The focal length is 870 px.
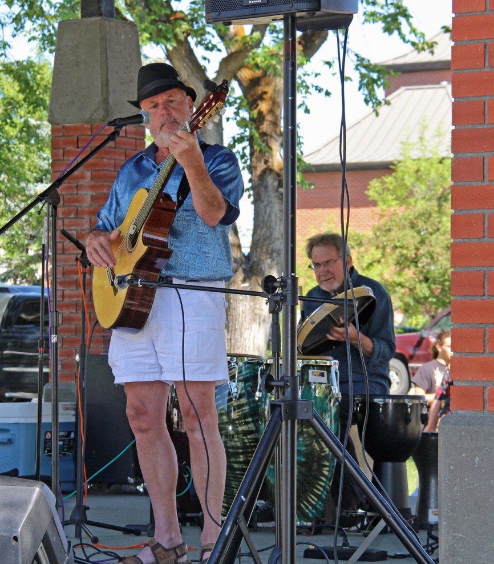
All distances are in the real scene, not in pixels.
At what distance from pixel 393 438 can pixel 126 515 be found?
1.61m

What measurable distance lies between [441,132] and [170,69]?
25.6 metres

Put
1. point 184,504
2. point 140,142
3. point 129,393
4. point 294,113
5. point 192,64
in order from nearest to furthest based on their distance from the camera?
point 294,113, point 129,393, point 184,504, point 140,142, point 192,64

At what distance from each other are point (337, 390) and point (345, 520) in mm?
701

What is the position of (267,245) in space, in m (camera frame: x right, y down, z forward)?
(0.30, -0.54, 12.73)

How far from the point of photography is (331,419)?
15.4 ft

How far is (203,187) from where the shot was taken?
3.32m

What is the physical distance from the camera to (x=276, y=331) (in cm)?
282

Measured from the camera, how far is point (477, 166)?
283cm

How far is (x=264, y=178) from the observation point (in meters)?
13.1

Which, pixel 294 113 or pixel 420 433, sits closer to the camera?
pixel 294 113

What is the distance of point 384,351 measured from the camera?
4976 millimetres

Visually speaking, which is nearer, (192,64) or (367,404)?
(367,404)

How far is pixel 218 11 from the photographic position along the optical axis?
2.93m

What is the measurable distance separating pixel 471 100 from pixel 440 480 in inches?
48.1

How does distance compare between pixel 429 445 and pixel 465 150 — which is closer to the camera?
pixel 465 150

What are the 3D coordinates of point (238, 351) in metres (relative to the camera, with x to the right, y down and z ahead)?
(-0.12, 0.98, 12.21)

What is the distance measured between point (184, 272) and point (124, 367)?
1.56ft

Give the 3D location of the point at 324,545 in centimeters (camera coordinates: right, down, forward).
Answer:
(39, 131, 434)

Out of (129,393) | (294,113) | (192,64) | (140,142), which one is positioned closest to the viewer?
(294,113)

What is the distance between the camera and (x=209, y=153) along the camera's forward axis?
3.61m

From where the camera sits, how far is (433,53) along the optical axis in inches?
575

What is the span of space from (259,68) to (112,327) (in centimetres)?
971
